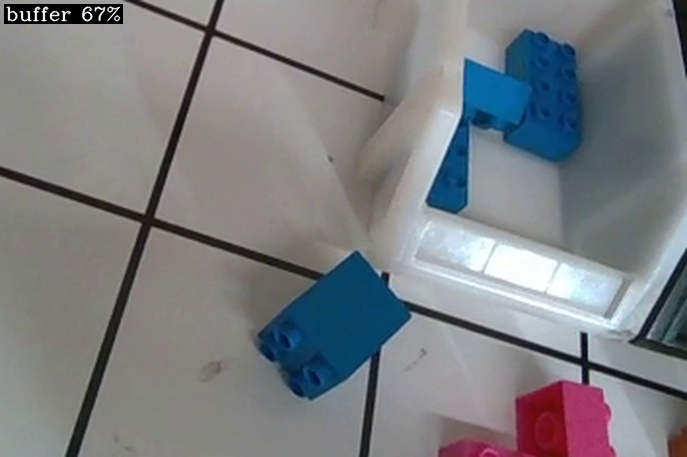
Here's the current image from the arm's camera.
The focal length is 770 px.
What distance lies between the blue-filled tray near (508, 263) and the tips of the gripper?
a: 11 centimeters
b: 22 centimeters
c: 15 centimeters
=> b
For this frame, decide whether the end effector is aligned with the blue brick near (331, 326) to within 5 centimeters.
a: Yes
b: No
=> b
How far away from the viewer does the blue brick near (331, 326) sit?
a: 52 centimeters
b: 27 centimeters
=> b
